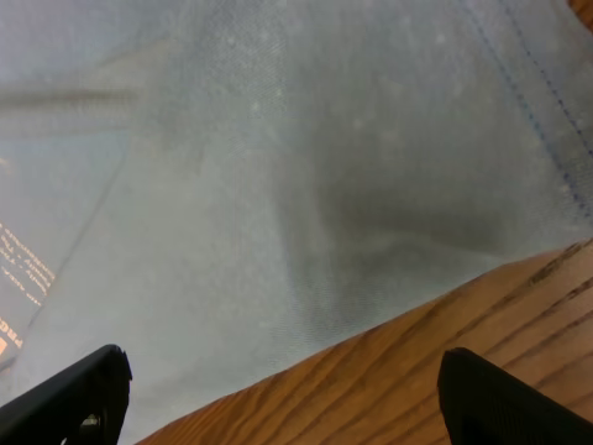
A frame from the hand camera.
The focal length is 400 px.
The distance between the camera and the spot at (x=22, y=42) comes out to 160 millimetres.
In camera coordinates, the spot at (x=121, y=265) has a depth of 198 millimetres.
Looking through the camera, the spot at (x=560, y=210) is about 114 millimetres away.
